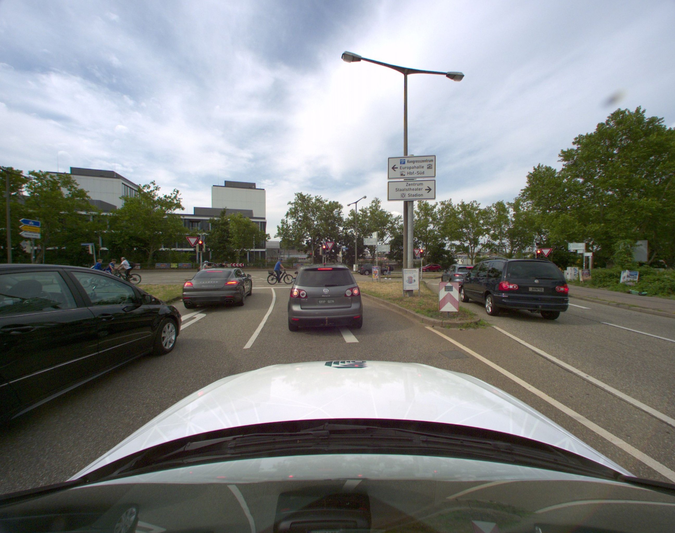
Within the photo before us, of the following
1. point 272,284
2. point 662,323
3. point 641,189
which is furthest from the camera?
point 641,189

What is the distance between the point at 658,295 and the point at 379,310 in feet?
49.2

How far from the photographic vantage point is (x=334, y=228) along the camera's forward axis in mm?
43233

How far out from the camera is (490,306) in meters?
7.50

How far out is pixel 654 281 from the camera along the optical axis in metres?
14.1

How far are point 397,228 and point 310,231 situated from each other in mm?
18495

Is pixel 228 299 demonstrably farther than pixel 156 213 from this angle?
No

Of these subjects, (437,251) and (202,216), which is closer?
(437,251)

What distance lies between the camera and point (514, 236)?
57.0 m

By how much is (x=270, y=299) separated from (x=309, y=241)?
36.6 meters

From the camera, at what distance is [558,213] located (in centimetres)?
3467

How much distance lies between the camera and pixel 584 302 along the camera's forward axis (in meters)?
11.4

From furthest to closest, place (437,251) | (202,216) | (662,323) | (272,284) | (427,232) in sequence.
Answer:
(202,216) → (437,251) → (427,232) → (272,284) → (662,323)

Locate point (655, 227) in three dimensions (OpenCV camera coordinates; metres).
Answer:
(44.51, -5.25, 35.87)

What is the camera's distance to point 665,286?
12.5m

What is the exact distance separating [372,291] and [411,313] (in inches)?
184

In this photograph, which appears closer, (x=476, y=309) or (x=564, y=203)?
(x=476, y=309)

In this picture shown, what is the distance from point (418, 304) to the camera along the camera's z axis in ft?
26.6

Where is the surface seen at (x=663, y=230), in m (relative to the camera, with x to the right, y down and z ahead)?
(45.35, -4.78, 35.65)

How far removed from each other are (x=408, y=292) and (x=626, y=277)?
15133mm

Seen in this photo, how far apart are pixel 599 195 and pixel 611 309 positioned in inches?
1496

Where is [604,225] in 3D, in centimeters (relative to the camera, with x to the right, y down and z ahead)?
(3134, -466, 3017)

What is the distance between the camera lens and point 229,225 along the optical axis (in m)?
41.4
